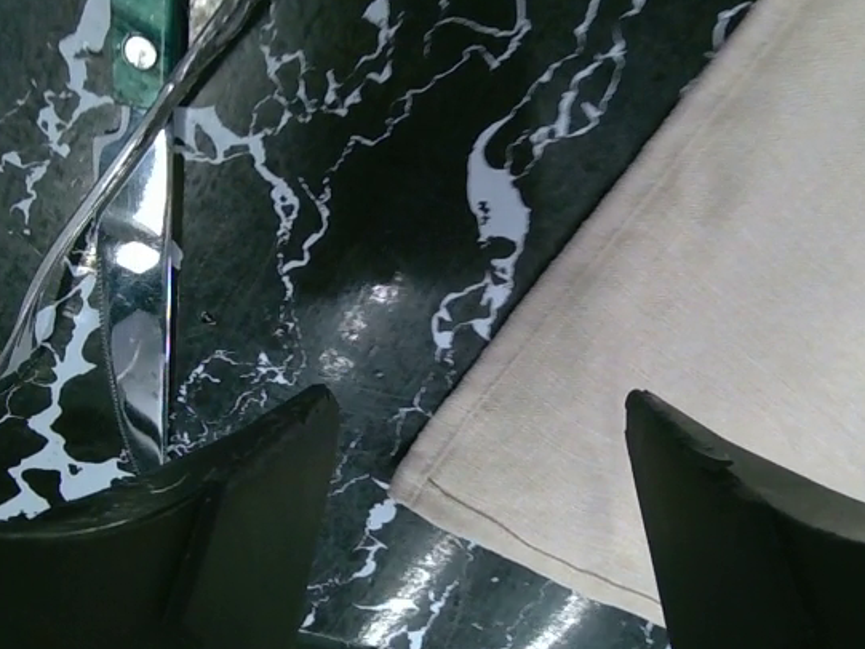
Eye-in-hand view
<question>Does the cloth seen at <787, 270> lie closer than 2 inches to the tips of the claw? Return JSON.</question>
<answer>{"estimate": false}</answer>
